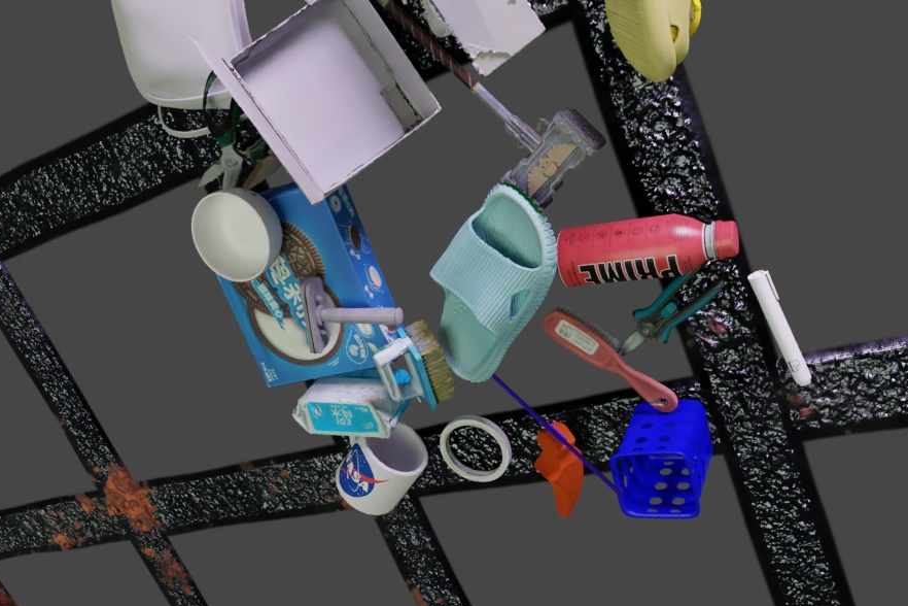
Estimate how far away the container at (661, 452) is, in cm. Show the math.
Edge pixels: (679, 400), (679, 519)
Physical size across the view ≈ 13.0 cm
Size in pixels = 519 - 400 = 119 px
Focal length ≈ 940 px
Distance = focal length × physical size / size in pixels = 940 × 13.0 / 119 = 102.7 cm
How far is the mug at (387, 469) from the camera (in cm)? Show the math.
Edge pixels: (410, 427), (349, 505)
Physical size across the view ≈ 12.9 cm
Size in pixels = √((410 - 349)² + (505 - 427)²) = 99 px
Distance = focal length × physical size / size in pixels = 940 × 12.9 / 99 = 122.5 cm
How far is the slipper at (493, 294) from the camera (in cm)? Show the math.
Edge pixels: (539, 208), (443, 351)
Physical size across the view ≈ 18.7 cm
Size in pixels = √((539 - 443)² + (351 - 208)²) = 172 px
Distance = focal length × physical size / size in pixels = 940 × 18.7 / 172 = 102.2 cm
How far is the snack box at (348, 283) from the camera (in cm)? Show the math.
Edge pixels: (294, 183), (294, 383)
Physical size across the view ≈ 24.4 cm
Size in pixels = 383 - 183 = 200 px
Distance = focal length × physical size / size in pixels = 940 × 24.4 / 200 = 114.7 cm
